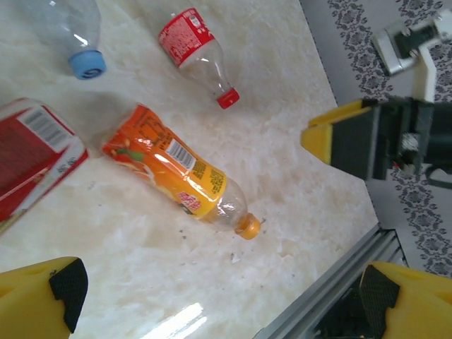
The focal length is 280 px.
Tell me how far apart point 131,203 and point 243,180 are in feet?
0.57

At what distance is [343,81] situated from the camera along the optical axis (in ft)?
2.41

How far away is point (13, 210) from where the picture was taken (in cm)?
18.4

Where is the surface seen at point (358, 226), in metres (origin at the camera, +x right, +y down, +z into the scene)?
(0.296, 0.119, 0.596)

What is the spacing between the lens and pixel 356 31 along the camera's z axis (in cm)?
68.9

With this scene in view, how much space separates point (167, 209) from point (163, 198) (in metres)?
0.01

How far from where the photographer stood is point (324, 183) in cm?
55.6

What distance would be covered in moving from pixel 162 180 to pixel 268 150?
0.24 metres

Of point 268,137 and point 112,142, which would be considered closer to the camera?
point 112,142

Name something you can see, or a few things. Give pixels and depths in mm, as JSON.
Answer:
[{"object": "red label", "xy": [32, 158], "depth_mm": 191}]

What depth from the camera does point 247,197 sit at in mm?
407

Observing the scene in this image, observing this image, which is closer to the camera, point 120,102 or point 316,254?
point 120,102

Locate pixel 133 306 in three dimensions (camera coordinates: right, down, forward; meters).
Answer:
(-0.086, 0.132, 0.271)

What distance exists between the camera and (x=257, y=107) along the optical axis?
0.48 meters

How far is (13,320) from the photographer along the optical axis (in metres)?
0.06

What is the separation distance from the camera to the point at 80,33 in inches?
10.26

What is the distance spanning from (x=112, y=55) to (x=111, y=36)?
0.03m
